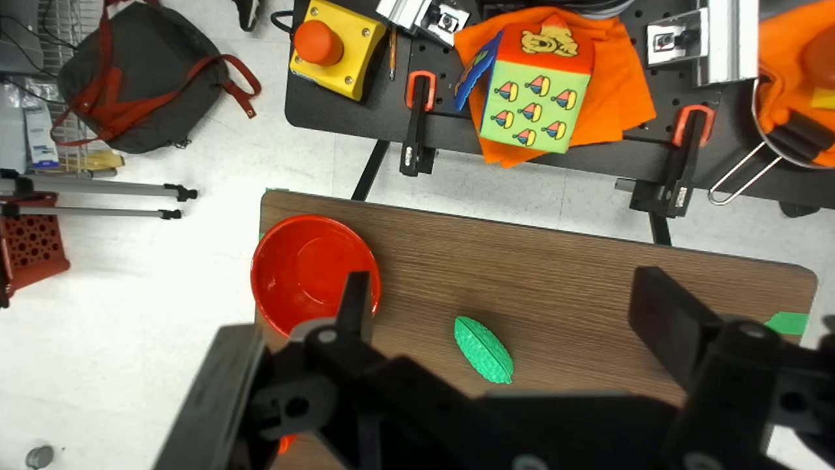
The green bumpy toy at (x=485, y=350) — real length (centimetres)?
10 cm
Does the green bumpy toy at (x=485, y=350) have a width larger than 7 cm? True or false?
false
